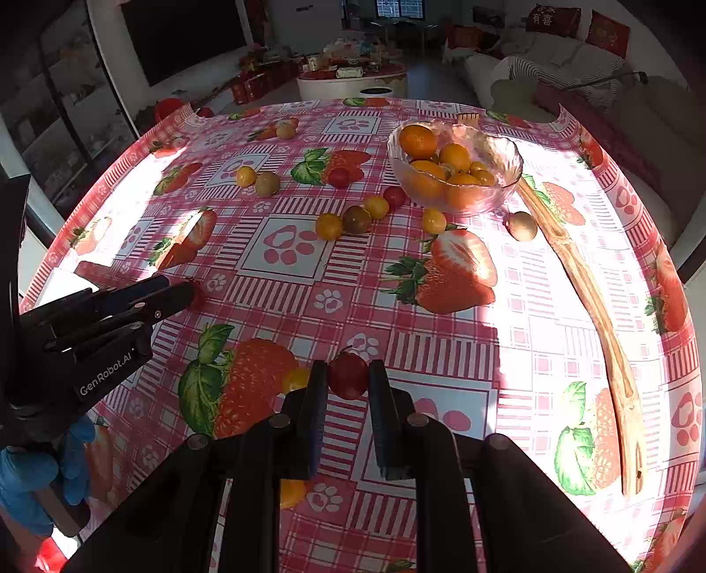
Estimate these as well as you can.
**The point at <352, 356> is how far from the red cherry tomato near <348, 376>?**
Roughly 0.9 cm.

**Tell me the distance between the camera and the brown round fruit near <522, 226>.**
Roughly 17.9 cm.

